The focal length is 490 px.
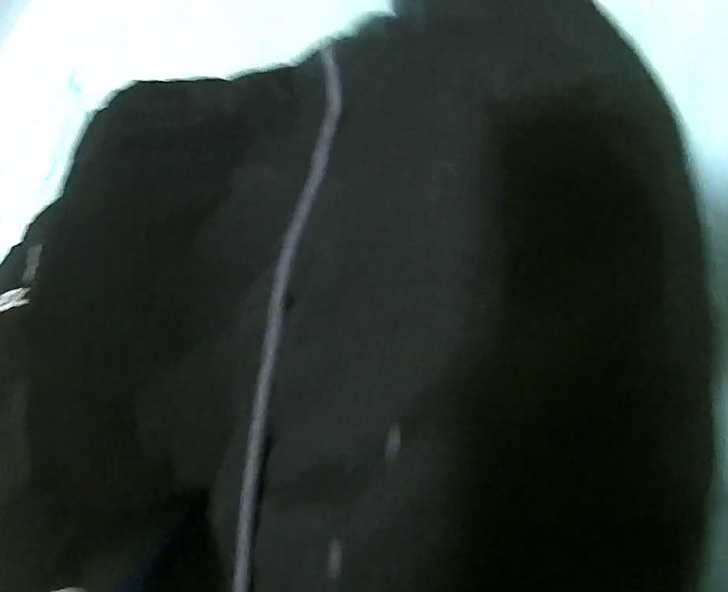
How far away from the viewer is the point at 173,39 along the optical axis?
321 mm

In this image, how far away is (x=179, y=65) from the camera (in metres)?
0.310

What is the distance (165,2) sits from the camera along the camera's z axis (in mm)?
343

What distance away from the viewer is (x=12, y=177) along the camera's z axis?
0.540 meters

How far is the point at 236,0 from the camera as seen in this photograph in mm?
274

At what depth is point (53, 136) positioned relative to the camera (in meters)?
0.454

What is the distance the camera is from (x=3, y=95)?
58.7cm

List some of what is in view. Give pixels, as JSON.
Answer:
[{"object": "garment", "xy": [360, 373]}]

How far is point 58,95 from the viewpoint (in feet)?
1.534
